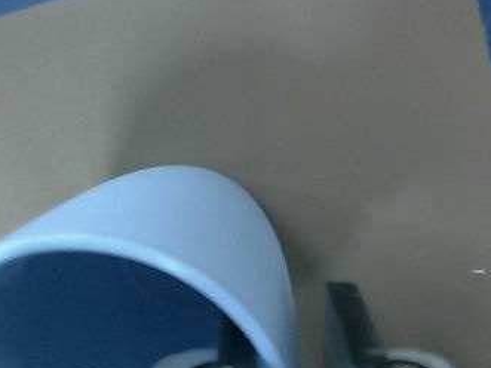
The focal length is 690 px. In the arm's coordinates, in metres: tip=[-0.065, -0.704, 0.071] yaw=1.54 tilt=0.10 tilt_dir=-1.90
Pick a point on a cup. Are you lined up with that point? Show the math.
Cup: pixel (126, 276)
Going straight down, the gripper lands at: (291, 328)
Gap right in the image ~ -0.056 m
Gap up in the image ~ -0.010 m, after correcting for the viewing angle (in raw pixels, the point is above the landing spot)
Image right, in the arm's axes = (cos(yaw), sin(yaw)) = (cos(1.54), sin(1.54)) = (0.031, 1.000)
Image up, in the arm's axes = (-sin(yaw), cos(yaw)) = (-1.000, 0.031)
Move = gap right * image right + gap up * image up = -0.056 * (0.031, 1.000) + (-0.010) * (-1.000, 0.031) = (0.008, -0.056) m
Goal = tip + move = (-0.065, -0.704) + (0.008, -0.056) = (-0.057, -0.760) m
Distance to move = sqrt(0.008**2 + (-0.056)**2) = 0.057 m
Lined up (within 0.02 m)? 0.057 >= 0.02, so no
